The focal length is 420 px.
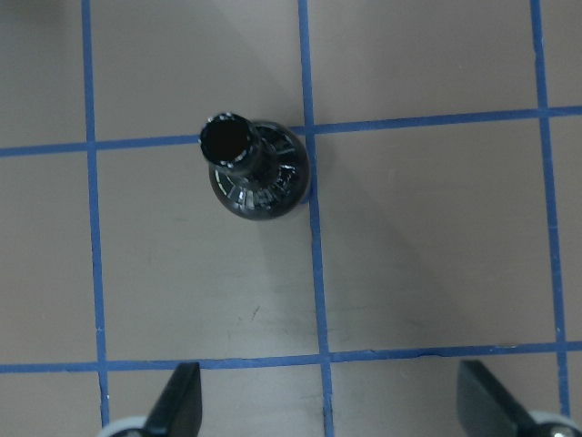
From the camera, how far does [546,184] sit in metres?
0.429

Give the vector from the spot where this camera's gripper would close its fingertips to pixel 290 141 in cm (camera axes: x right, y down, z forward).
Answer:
(-1.5, -11.3, 14.2)

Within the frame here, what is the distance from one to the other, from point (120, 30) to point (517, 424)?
0.501 m

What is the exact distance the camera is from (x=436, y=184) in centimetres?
43.6

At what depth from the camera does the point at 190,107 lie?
0.453m

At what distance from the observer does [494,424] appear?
11.9 centimetres

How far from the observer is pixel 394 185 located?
43.8cm

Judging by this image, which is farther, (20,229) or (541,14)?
(20,229)

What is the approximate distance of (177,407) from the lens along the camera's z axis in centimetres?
11.8

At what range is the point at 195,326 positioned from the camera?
45.0 centimetres

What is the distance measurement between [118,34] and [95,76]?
0.171 ft

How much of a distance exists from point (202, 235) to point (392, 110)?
0.787ft

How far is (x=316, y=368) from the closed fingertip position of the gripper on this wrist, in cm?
29.8

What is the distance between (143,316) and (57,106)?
0.249 metres

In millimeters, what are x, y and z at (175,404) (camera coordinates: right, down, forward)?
(-33, 53, 118)

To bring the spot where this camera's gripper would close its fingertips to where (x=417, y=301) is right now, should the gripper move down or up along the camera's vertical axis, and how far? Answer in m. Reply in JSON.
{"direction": "down", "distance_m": 0.029}

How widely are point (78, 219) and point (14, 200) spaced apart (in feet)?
0.255

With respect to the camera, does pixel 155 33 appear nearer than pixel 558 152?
No

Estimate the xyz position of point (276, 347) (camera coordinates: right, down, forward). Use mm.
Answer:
(-19, 137, 444)

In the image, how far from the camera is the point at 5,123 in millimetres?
466

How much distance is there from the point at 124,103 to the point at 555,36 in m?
0.458

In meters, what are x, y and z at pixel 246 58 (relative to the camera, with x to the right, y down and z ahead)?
(-0.052, -0.170, 0.450)

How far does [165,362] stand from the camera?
0.451 m

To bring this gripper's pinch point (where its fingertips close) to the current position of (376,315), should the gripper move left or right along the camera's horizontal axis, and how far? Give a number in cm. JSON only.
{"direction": "right", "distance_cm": 7.3}
